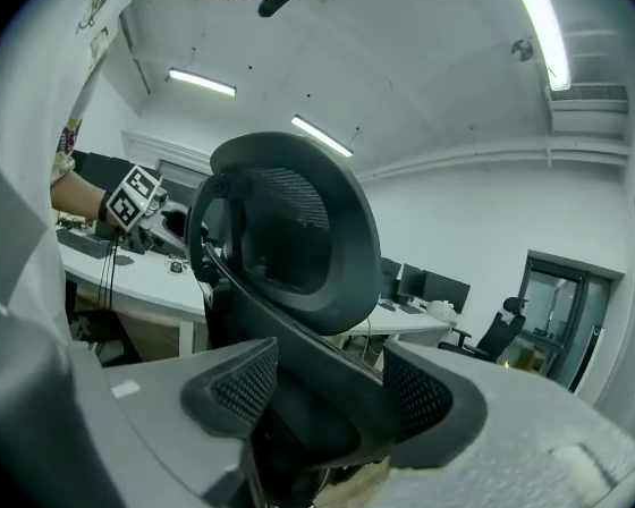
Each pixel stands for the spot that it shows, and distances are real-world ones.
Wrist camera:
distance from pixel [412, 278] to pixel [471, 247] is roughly 913mm
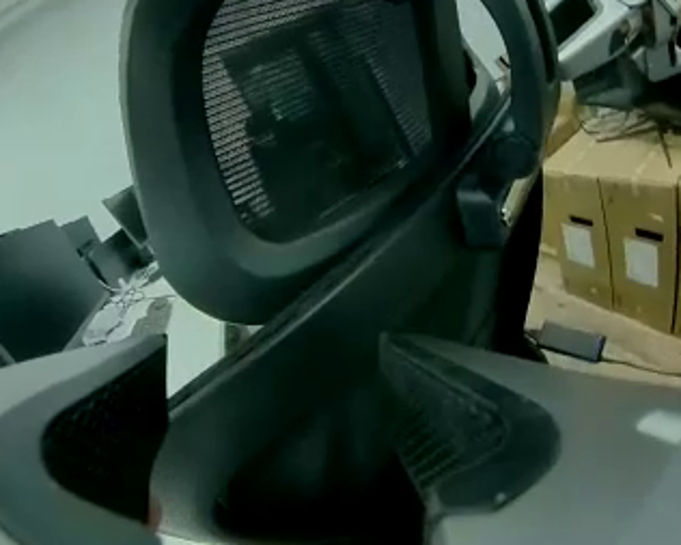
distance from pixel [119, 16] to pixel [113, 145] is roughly 982mm
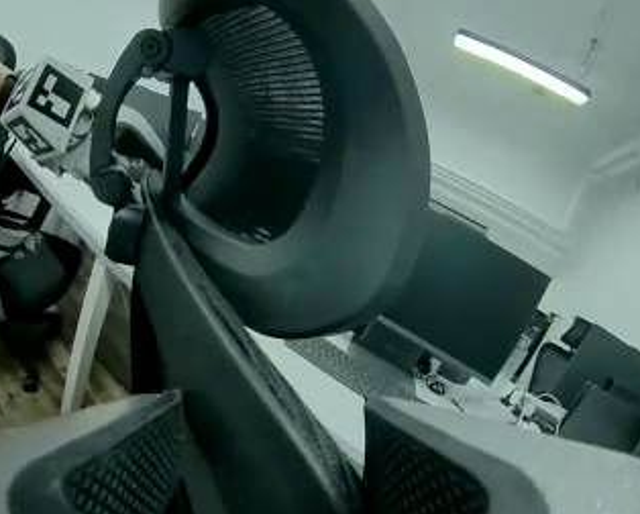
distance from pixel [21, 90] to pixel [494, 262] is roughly 932mm
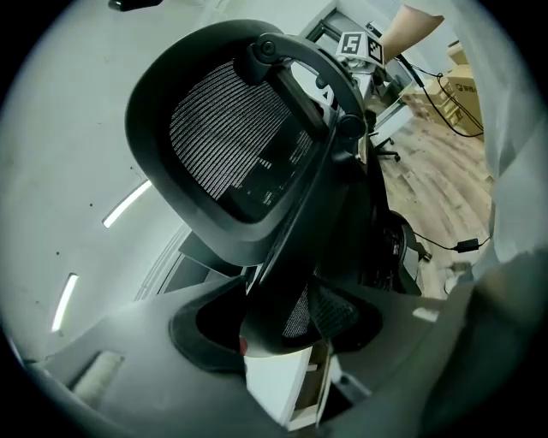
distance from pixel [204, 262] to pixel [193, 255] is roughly 57mm
